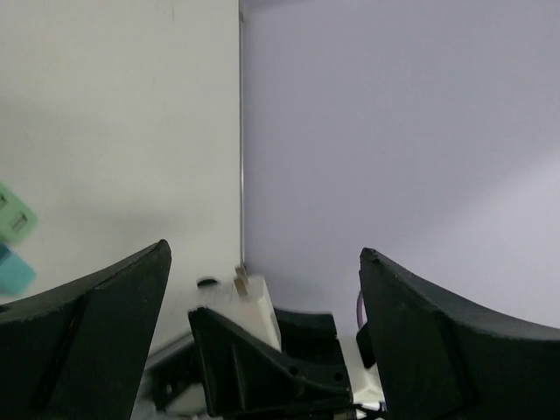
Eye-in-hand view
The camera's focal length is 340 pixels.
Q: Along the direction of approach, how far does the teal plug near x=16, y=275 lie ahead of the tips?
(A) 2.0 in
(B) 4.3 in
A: A
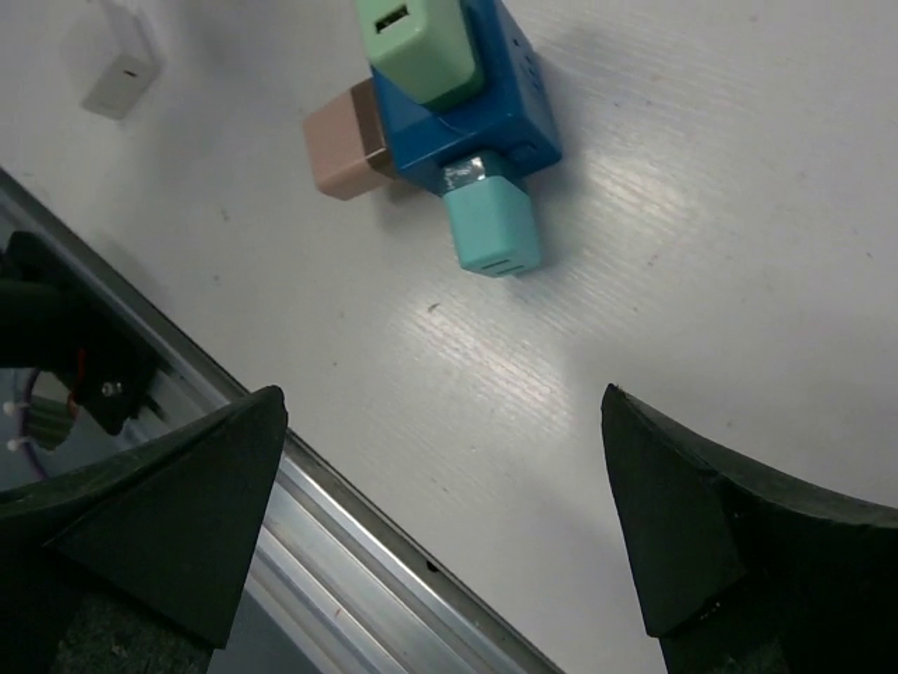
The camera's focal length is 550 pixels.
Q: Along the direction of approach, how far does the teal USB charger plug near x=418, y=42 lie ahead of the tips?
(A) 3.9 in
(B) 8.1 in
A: A
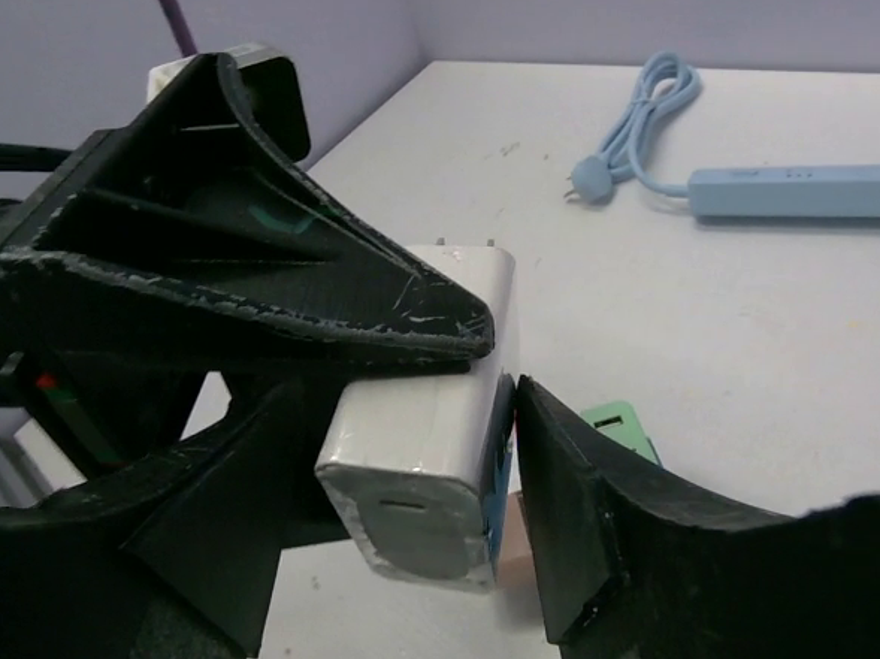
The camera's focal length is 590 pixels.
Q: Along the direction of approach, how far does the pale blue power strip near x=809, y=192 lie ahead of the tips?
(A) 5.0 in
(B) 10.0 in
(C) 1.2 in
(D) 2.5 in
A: B
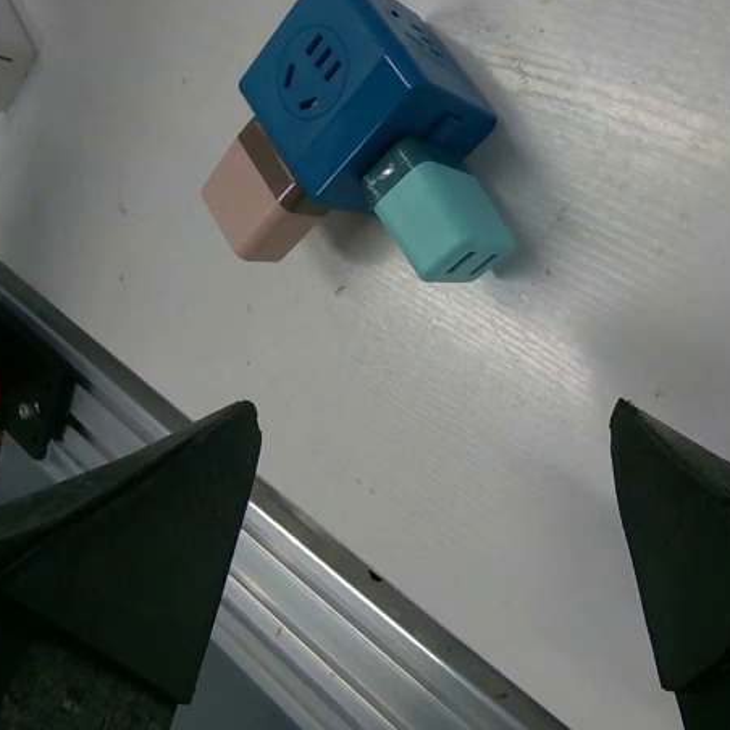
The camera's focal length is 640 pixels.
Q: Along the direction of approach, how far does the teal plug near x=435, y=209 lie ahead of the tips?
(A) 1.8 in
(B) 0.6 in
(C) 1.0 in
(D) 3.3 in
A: D
